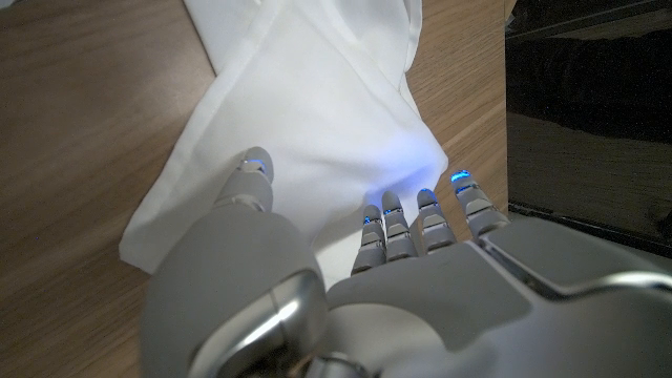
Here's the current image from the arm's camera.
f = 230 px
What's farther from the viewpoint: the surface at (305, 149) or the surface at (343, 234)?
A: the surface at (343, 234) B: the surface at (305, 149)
A

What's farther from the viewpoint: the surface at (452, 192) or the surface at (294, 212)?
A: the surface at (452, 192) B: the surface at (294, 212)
A

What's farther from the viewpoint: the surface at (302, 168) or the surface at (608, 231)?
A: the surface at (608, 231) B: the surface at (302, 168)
A

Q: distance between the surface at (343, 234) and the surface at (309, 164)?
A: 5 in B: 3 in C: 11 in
B

